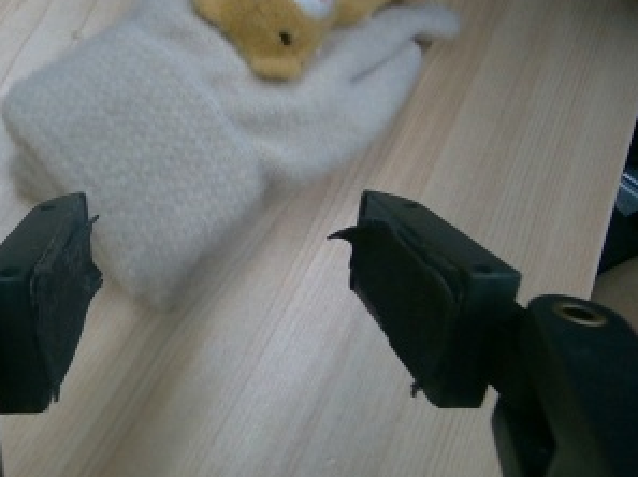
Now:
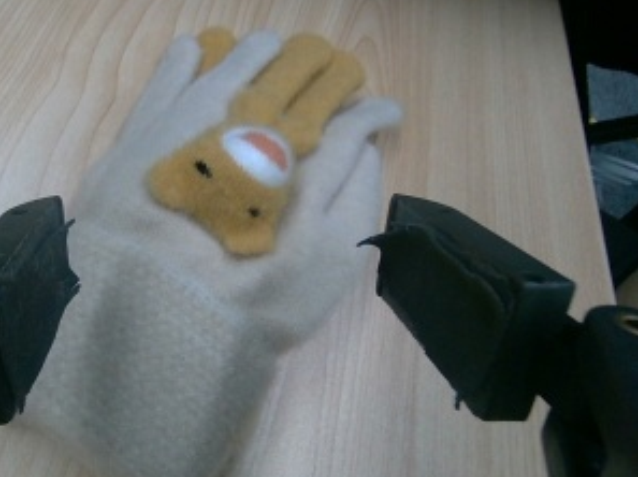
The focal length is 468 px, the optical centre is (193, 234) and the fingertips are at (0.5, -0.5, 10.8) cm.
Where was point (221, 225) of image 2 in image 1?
[251, 47]
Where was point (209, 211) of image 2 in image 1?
[242, 29]
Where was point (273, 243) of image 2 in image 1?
[297, 76]
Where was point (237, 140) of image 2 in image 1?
out of view
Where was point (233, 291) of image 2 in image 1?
[243, 114]
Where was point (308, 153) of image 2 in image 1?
[353, 21]
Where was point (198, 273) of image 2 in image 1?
[217, 89]
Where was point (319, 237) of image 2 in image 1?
[338, 96]
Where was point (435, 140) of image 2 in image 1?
[484, 67]
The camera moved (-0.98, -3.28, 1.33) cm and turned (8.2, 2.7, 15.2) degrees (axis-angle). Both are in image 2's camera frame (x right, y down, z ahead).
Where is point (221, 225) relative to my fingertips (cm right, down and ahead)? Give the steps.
Same point in image 1: (251, 47)
Lens distortion: small
With the camera's turn undone = (251, 47) rotated by (-8.2, -2.7, -15.2) degrees = (187, 115)
Disparity in y = 115 - 225 = -110 px
Pixels from centre = 115 - 234 = -119 px
Depth = (focal length × move down - pixels from centre × move ahead) / disparity = (468 × (-3.28) - (-119) × 1.33) / (-110) = (-1535.04 - (-158.27)) / (-110) = -1376.77 / (-110) = 12.5 cm
Right of the camera = (x - centre x) × depth / focal length = (221 - 193) × 12.5 / 468 = 0.7 cm
Down from the camera = (y - centre y) × depth / focal length = (225 - 234) × 12.5 / 468 = -0.2 cm
Offset = (right, down, depth) - fingertips = (0.7, -0.2, 12.5) - (0.5, -0.5, 10.8) = (0.2, 0.3, 1.7) cm
Between the fingers? no
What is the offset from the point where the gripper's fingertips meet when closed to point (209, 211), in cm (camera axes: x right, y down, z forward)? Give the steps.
Same point in image 1: (242, 29)
Lens distortion: small
With the camera's turn undone = (242, 29) rotated by (-8.2, -2.7, -15.2) degrees = (174, 102)
Disparity in y = 102 - 211 = -109 px
Pixels from centre = 102 - 234 = -132 px
Depth = (focal length × move down - pixels from centre × move ahead) / disparity = (468 × (-3.28) - (-132) × 1.33) / (-109) = (-1535.04 - (-175.56)) / (-109) = -1359.48 / (-109) = 12.5 cm
Right of the camera = (x - centre x) × depth / focal length = (209 - 193) × 12.5 / 468 = 0.4 cm
Down from the camera = (y - centre y) × depth / focal length = (211 - 234) × 12.5 / 468 = -0.6 cm
Offset = (right, down, depth) - fingertips = (0.4, -0.6, 12.5) - (0.5, -0.5, 10.8) = (-0.1, -0.1, 1.7) cm
Between the fingers? no
